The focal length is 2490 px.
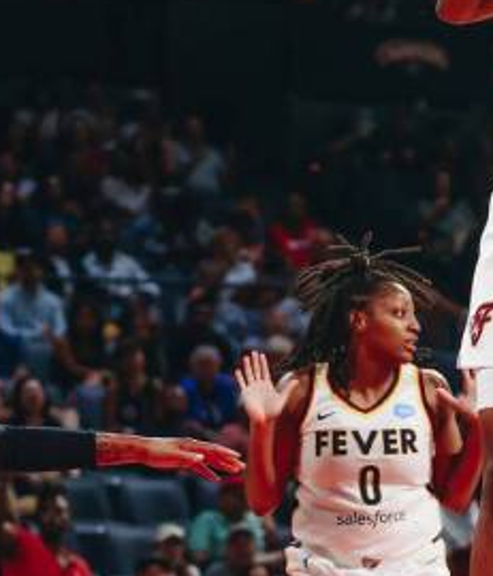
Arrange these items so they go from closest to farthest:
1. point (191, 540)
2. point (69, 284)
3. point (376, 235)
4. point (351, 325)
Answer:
point (351, 325), point (191, 540), point (69, 284), point (376, 235)

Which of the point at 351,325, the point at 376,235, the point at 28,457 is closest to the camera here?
the point at 28,457

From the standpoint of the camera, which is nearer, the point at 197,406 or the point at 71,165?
the point at 197,406

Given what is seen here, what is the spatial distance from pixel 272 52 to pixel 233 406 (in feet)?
20.2

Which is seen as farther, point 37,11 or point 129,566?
point 37,11

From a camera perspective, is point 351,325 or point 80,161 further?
point 80,161

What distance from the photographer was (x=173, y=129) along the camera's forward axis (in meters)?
20.3

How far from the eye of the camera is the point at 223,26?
21.7 metres

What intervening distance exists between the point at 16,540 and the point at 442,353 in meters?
5.98

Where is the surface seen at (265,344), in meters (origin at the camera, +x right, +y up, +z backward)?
(0.13, -0.38, -16.74)

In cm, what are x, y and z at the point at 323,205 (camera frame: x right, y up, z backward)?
(62, 67, -2029)

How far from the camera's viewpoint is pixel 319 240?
18.8m

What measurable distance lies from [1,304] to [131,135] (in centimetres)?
305

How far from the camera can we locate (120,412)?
49.6ft

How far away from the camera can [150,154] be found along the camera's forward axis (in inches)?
751

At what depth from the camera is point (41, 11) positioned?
832 inches

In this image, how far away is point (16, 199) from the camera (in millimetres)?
17502

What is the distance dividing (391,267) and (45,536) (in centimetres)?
514

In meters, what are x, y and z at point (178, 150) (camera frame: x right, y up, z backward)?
(-0.53, 1.07, -19.46)

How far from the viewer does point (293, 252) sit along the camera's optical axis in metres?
18.6

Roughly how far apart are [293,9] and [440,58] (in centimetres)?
133

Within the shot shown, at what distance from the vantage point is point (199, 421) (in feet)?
51.0

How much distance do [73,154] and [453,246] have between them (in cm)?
300
